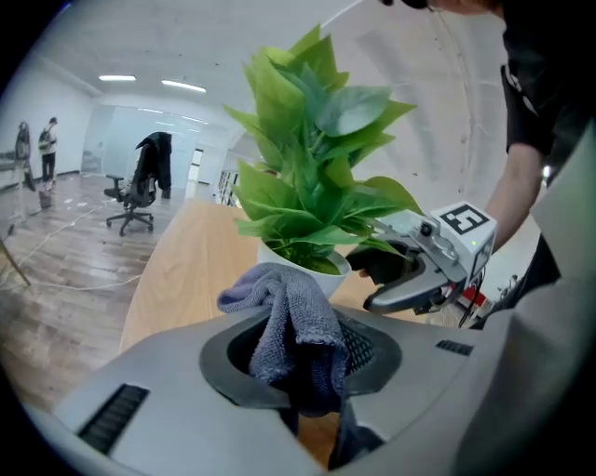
> Looking at this photo, would you say point x=421, y=206 is nearer to the camera than point x=181, y=152?
No
> Checking: how far is point x=392, y=150 from my camera right now? No need to be exact.
Around 373 centimeters
